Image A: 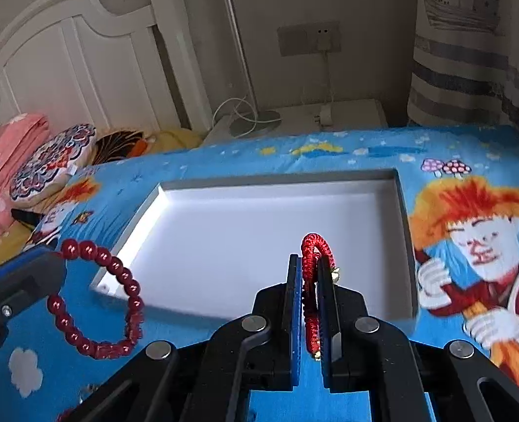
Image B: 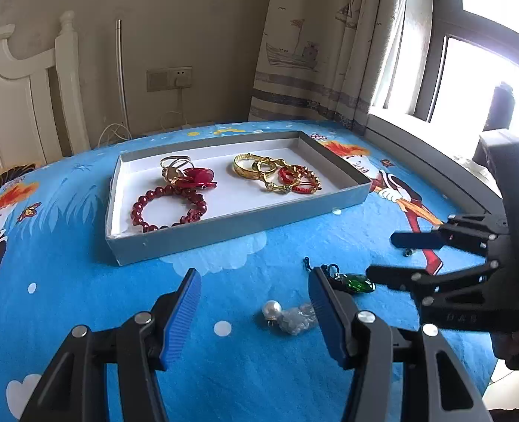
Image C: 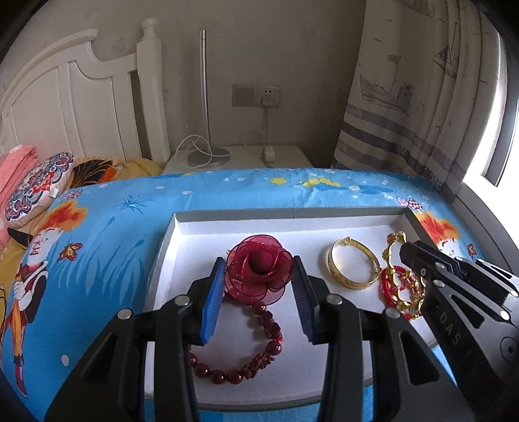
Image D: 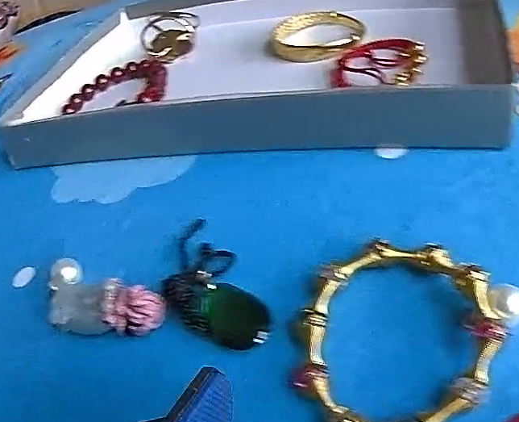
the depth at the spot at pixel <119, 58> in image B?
52.0 cm.
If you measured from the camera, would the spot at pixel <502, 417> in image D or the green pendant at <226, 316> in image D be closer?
The spot at pixel <502, 417> in image D.
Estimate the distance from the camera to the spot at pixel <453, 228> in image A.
24.5 cm.
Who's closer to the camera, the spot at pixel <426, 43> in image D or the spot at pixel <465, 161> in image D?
The spot at pixel <465, 161> in image D.
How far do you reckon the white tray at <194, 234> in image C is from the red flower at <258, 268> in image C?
12.0 cm.
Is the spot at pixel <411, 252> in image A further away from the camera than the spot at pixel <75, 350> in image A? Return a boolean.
False
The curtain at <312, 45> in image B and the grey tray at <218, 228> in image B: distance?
66.6 cm.
